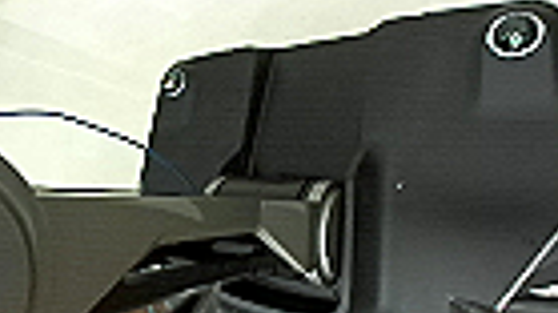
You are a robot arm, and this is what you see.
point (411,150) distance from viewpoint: 0.438 m.
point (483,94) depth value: 0.419 m.
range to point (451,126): 0.427 m.
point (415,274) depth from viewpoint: 0.404 m.
